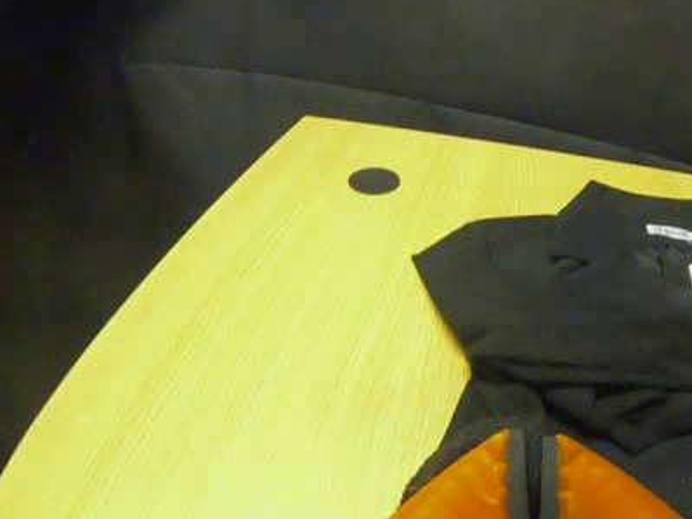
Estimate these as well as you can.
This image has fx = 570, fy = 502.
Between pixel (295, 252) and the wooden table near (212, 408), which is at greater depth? pixel (295, 252)
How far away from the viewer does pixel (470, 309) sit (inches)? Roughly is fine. 14 inches
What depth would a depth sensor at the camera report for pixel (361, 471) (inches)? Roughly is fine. 11 inches
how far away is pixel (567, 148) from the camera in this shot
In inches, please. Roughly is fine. 28 inches
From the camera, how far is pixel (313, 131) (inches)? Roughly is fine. 25 inches
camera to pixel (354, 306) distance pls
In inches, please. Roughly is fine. 16 inches
